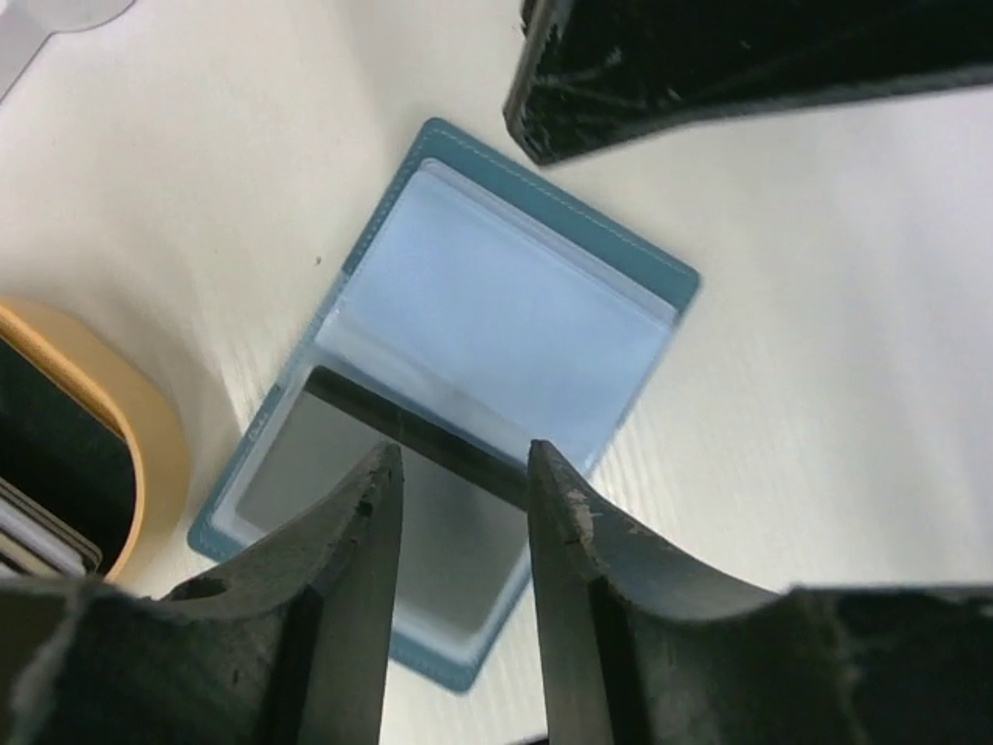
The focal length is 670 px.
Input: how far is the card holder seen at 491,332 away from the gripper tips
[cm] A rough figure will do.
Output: 7 cm
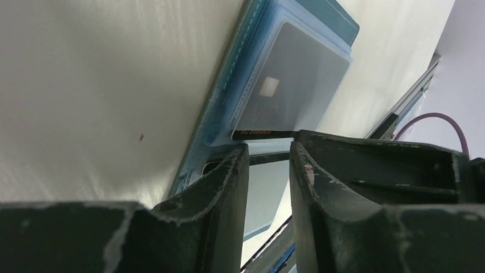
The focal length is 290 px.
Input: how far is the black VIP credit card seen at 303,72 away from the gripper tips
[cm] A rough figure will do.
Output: 4 cm
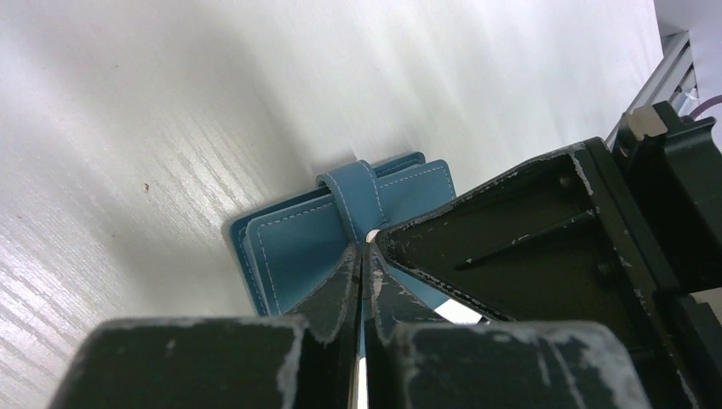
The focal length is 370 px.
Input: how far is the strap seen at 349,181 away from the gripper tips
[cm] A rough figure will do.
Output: 3 cm
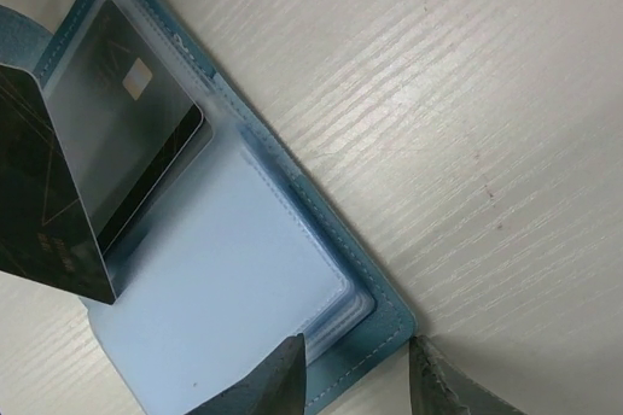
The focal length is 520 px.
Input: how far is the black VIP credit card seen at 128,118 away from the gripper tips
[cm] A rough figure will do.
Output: 11 cm
